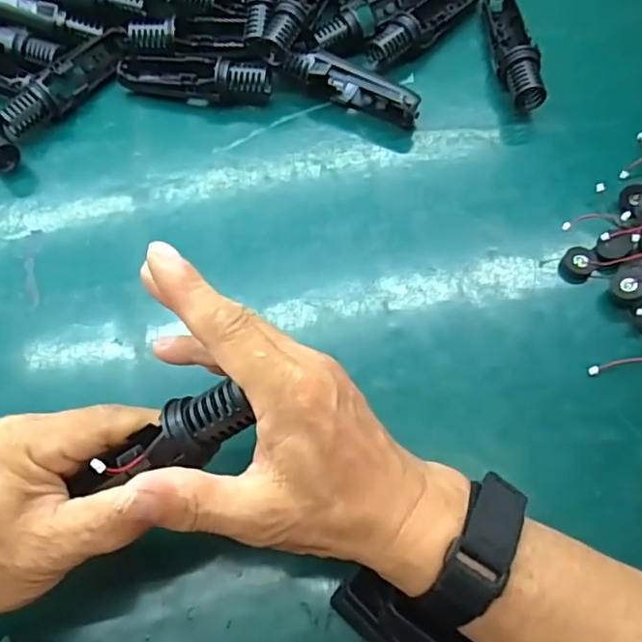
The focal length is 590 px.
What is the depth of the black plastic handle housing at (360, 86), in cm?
45.1
